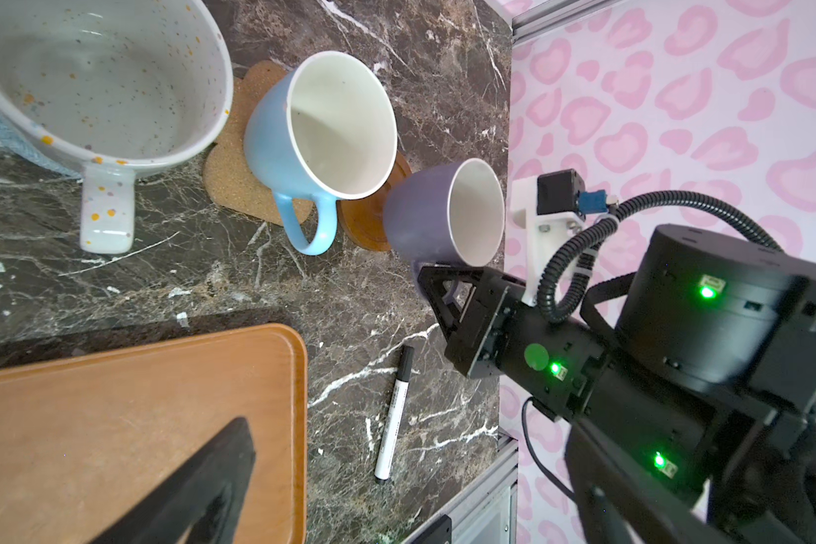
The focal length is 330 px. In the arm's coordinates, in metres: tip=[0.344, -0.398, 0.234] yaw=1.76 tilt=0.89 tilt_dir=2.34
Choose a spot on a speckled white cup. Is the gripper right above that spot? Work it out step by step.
Speckled white cup: at (85, 37)
Where the gripper would land: (186, 317)
Offset right in the picture ≈ -0.053 m
Offset up in the picture ≈ 0.167 m
Picture right, in the arm's axes = (cos(yaw), sin(yaw)) = (cos(1.76), sin(1.76)) = (-0.188, 0.982)
Picture up, in the arm's axes = (-sin(yaw), cos(yaw)) = (-0.982, -0.188)
Move = offset right × picture right + offset up × picture up = -0.053 × (-0.188, 0.982) + 0.167 × (-0.982, -0.188) = (-0.154, -0.083) m
Goal = tip + move = (0.344, -0.398) + (-0.154, -0.083) = (0.190, -0.481) m
Length of the move = √((-0.154)² + (-0.083)²) = 0.175 m
Lined up (within 0.02 m)? 0.175 ≥ 0.02, so no
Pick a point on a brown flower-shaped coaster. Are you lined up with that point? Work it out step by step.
Brown flower-shaped coaster: at (236, 189)
Where the gripper would land: (186, 317)
Offset right in the picture ≈ 0.032 m
Offset up in the picture ≈ 0.090 m
Picture right, in the arm's axes = (cos(yaw), sin(yaw)) = (cos(1.76), sin(1.76)) = (-0.188, 0.982)
Picture up, in the arm's axes = (-sin(yaw), cos(yaw)) = (-0.982, -0.188)
Move = offset right × picture right + offset up × picture up = 0.032 × (-0.188, 0.982) + 0.090 × (-0.982, -0.188) = (-0.094, 0.015) m
Goal = tip + move = (0.344, -0.398) + (-0.094, 0.015) = (0.250, -0.383) m
Length of the move = √((-0.094)² + 0.015²) = 0.095 m
Lined up (within 0.02 m)? 0.095 ≥ 0.02, so no
